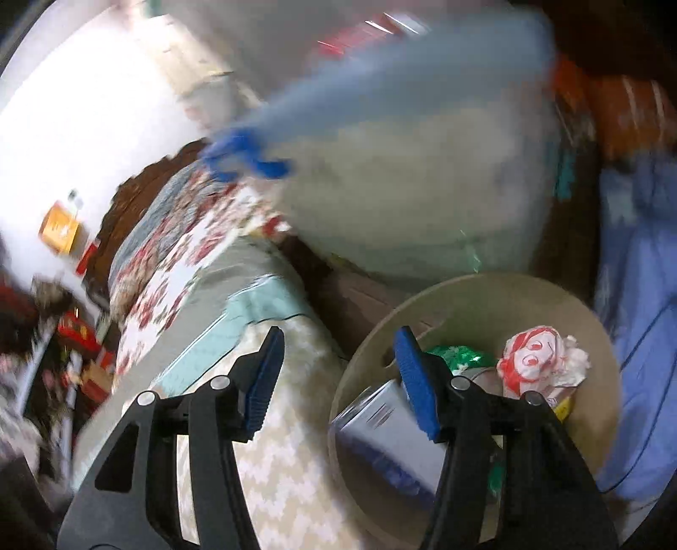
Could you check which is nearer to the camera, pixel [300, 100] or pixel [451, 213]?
pixel [300, 100]
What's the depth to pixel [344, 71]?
9.4 centimetres
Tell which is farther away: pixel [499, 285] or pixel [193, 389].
pixel [193, 389]
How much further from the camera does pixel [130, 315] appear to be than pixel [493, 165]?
89.0 centimetres
